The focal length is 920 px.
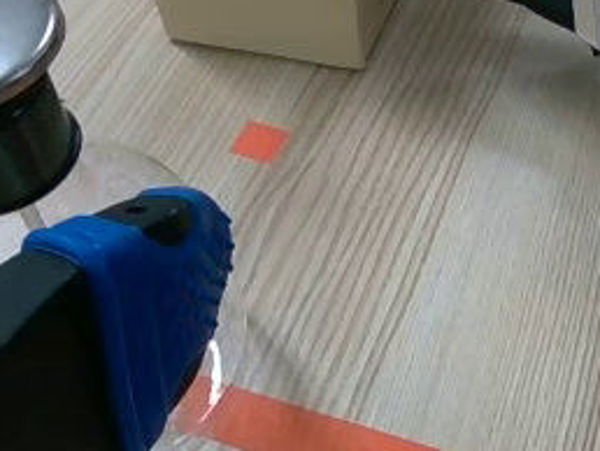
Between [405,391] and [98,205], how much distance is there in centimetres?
12.3

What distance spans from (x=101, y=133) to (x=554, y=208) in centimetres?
19.2

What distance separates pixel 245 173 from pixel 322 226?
0.141 ft

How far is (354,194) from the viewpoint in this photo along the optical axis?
361mm

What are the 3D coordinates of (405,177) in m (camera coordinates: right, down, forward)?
(0.043, -0.019, 0.363)

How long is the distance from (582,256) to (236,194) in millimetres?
137

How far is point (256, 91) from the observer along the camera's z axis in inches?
15.84

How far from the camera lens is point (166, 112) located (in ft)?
1.32

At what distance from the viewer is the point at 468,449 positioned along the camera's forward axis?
0.29 metres

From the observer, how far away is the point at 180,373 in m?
0.12

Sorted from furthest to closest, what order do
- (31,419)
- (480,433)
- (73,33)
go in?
(73,33), (480,433), (31,419)

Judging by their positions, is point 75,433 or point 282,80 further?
point 282,80

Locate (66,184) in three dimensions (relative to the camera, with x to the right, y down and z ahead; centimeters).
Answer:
(-5.7, -1.0, 23.2)

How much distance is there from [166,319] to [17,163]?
0.378 feet

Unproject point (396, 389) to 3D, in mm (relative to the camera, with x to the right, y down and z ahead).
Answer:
(33, 55, 308)

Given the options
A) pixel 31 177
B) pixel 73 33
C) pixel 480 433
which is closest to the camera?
pixel 31 177

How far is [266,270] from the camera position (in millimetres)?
345

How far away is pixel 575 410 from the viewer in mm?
294

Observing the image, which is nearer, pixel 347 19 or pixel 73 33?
pixel 347 19

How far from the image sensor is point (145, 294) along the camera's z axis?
4.33 inches

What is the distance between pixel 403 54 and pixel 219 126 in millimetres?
88

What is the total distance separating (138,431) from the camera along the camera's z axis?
0.371 ft

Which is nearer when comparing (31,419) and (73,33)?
(31,419)
